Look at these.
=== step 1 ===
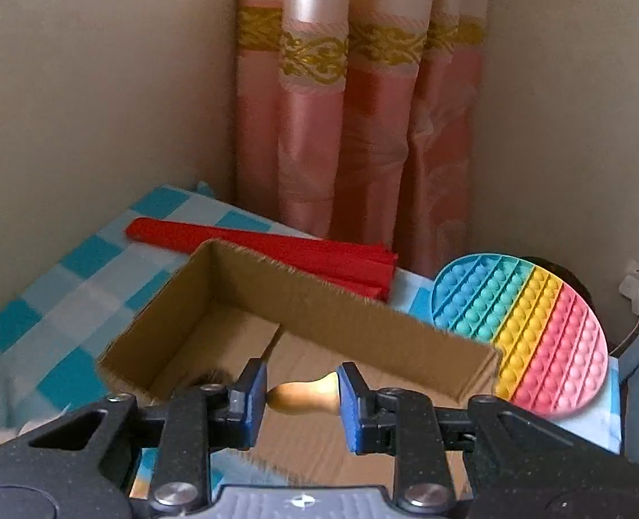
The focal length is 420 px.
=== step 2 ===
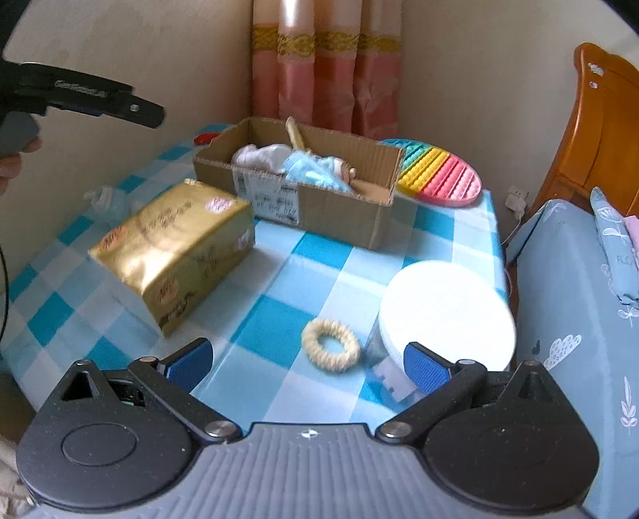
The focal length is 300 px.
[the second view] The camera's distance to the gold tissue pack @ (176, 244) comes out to 21.4 cm.
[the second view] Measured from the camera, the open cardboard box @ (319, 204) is 28.3 cm away.
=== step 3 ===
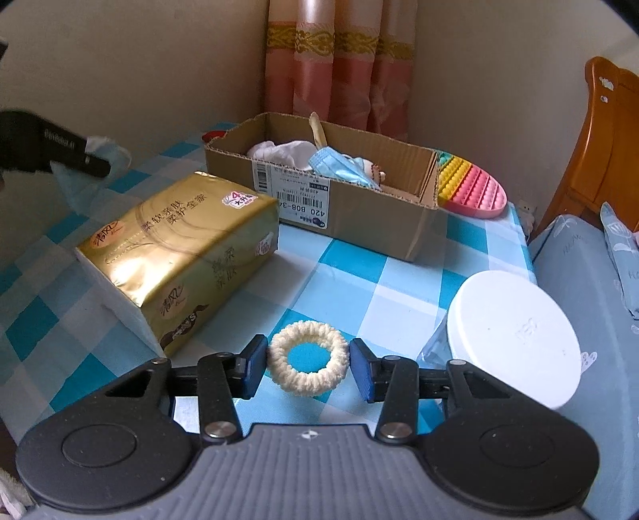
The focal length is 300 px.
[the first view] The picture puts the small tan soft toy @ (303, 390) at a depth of 13.8 cm.
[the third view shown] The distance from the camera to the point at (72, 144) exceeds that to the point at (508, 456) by 9.8 cm.
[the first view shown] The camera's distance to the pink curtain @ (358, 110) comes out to 50.8 cm.
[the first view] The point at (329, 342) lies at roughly 31.7 cm from the camera.
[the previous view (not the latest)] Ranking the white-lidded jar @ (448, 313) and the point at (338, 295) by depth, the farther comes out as the point at (338, 295).
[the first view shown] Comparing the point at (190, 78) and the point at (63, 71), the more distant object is the point at (190, 78).
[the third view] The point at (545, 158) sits 77.2 cm from the camera.
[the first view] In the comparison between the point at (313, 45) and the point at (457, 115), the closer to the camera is the point at (313, 45).
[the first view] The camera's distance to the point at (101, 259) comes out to 38.5 cm.
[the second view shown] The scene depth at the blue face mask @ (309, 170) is 30.4 cm.
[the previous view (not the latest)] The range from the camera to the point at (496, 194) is 100.3 cm.
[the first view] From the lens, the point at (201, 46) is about 45.6 cm away.
